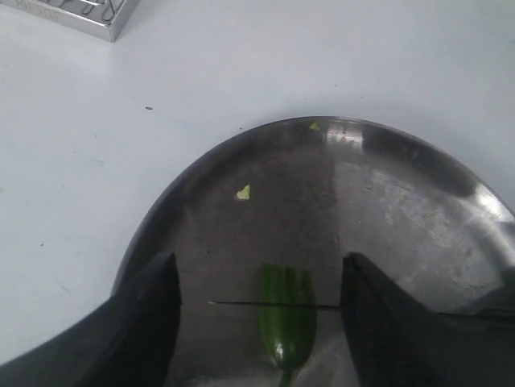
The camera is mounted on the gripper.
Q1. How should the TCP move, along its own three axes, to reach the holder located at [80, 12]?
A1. 12.5 centimeters left, then 8.1 centimeters up, then 20.1 centimeters forward

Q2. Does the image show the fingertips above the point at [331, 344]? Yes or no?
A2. Yes

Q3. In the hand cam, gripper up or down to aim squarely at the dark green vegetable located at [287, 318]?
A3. Down

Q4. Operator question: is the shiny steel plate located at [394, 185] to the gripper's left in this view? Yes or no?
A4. No

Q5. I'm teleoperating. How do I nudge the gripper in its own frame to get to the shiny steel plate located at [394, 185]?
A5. 9.2 centimeters right, then 2.9 centimeters down, then 14.9 centimeters forward

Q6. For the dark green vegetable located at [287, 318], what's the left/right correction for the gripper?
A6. 1.4 centimeters right

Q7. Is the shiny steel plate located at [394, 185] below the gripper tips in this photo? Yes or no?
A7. No

